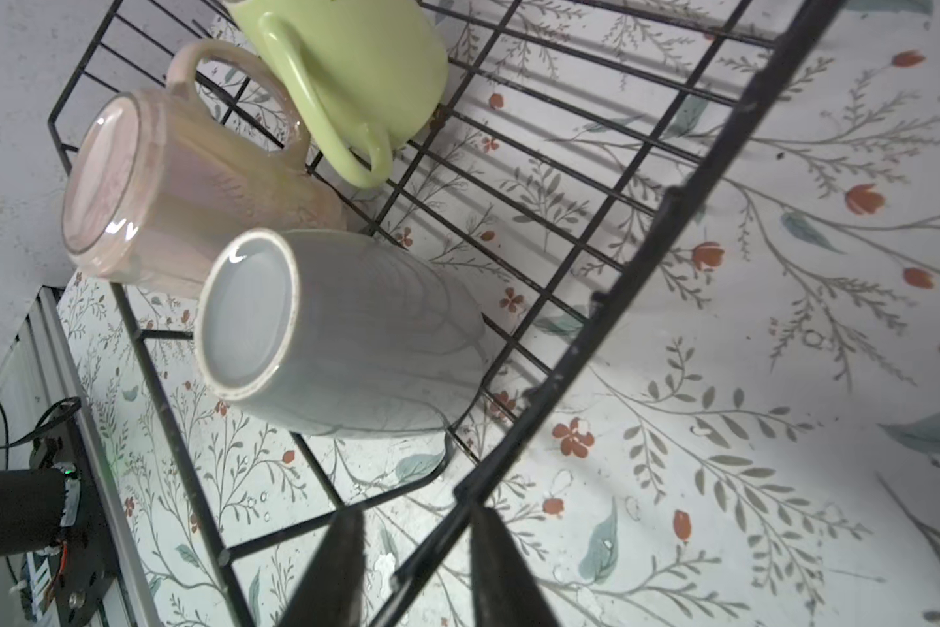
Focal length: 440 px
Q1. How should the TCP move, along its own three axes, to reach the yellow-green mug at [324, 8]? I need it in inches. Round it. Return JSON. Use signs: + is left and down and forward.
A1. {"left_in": 1, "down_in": -4, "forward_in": 6}

